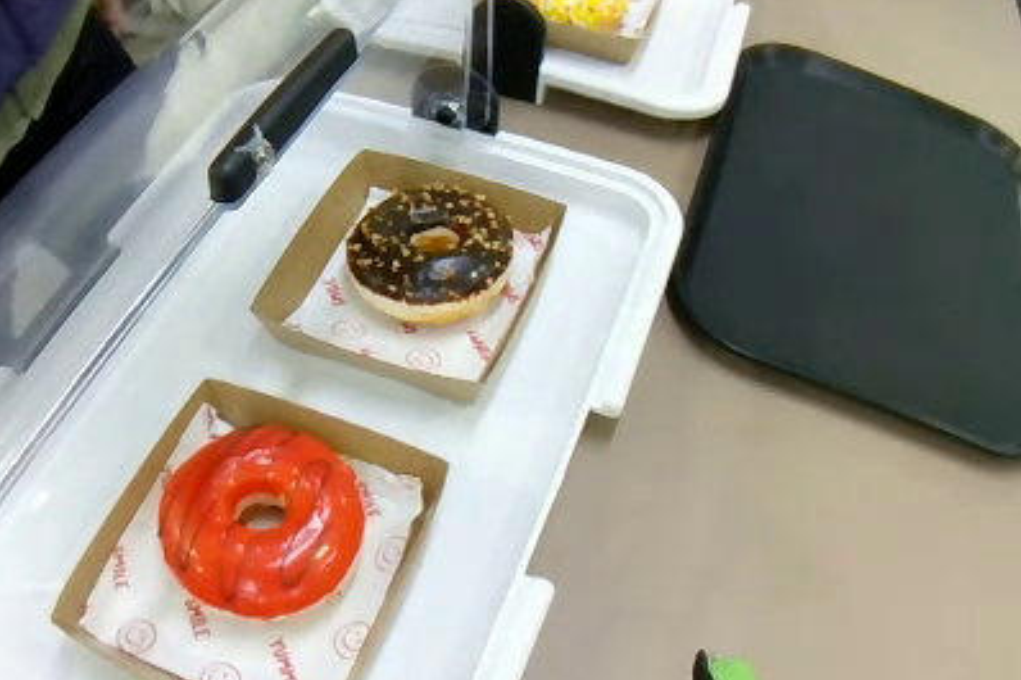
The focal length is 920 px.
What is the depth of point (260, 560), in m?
0.392
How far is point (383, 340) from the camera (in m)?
0.494
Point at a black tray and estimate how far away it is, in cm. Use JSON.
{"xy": [863, 257], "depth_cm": 53.5}
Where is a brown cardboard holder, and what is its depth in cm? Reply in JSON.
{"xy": [247, 406], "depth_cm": 44.9}
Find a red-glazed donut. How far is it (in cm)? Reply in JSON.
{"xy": [252, 573], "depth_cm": 39.0}
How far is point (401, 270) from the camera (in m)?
0.496
